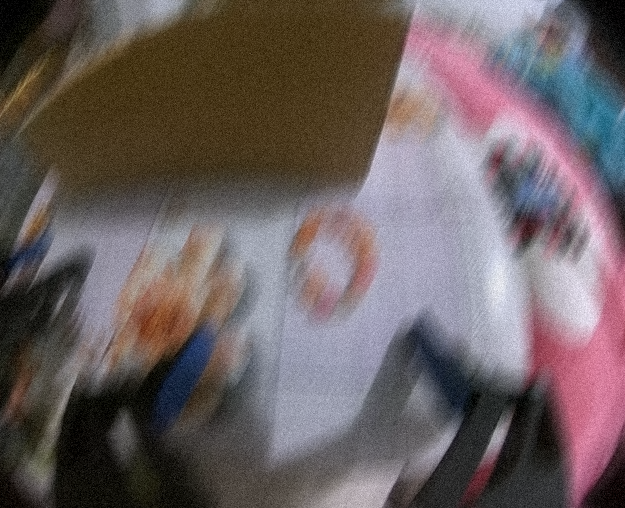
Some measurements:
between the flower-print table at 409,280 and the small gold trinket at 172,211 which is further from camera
The small gold trinket is the farther one.
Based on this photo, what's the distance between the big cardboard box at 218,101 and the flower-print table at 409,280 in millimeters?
Straight line: 132 millimetres.
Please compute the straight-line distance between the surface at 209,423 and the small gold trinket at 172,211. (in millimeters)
Around 135 millimetres.
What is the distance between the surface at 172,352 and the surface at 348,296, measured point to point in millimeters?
~87 millimetres
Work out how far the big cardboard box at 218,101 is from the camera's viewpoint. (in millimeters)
Around 90 millimetres.
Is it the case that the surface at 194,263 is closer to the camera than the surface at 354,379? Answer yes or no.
no
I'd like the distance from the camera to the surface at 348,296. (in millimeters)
120 millimetres from the camera.
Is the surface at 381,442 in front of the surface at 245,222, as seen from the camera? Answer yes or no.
yes
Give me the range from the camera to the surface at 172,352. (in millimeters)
79 millimetres from the camera.
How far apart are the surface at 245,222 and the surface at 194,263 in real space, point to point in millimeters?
About 39 millimetres, straight-line.
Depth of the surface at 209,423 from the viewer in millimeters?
Close to 94 millimetres.
